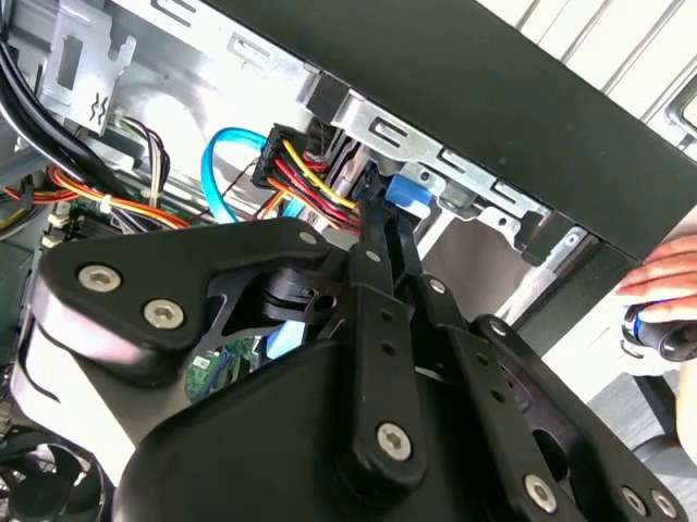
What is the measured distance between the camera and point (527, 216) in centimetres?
15.7

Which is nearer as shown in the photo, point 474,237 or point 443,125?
point 443,125

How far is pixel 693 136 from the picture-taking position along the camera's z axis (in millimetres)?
303

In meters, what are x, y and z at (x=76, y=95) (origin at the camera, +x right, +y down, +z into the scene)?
(-0.144, -0.087, 0.227)

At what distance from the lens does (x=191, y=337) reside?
0.230 feet

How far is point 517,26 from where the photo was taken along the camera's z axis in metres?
0.274

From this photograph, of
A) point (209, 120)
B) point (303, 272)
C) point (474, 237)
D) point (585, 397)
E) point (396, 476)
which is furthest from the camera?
point (585, 397)

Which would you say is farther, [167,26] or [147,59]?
[147,59]

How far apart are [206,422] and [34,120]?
0.181m

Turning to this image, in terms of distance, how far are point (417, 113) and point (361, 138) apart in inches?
0.75

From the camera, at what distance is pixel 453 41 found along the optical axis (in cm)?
11.7

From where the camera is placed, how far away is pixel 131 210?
21.8 cm

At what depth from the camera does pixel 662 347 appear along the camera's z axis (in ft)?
1.160

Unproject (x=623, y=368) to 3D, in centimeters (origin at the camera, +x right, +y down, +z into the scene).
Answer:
(27.5, 10.9, 42.5)

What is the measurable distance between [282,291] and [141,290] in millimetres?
42

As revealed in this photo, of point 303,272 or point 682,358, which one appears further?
point 682,358

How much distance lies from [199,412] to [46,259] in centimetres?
3.6

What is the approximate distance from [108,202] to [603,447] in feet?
0.733

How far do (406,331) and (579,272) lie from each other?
0.318ft

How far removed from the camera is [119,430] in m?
0.063

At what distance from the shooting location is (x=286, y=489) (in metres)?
0.058

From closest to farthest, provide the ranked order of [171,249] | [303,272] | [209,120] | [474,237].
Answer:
[171,249]
[303,272]
[474,237]
[209,120]

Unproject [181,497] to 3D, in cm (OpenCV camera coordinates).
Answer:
(-2.0, 2.9, 5.1)
